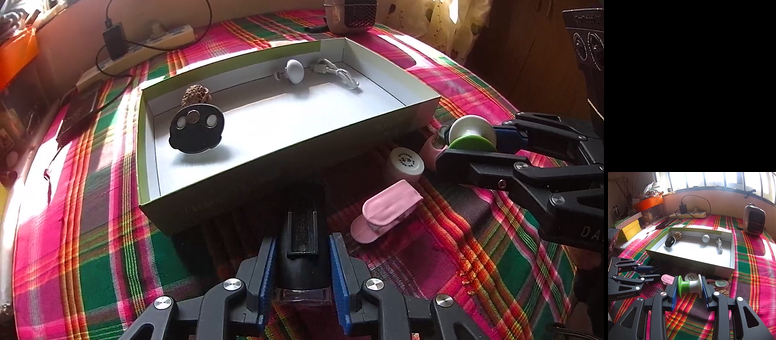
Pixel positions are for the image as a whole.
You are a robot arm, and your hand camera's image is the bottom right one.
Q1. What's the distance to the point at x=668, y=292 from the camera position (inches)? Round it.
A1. 3 inches

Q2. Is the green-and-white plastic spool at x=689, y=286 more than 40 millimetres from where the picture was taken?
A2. Yep

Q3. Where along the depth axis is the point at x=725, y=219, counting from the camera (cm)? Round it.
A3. 43 centimetres

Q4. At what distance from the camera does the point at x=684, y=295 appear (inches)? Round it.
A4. 6 inches

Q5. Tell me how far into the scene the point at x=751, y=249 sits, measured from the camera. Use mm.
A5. 219 millimetres

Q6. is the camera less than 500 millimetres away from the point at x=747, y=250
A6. Yep

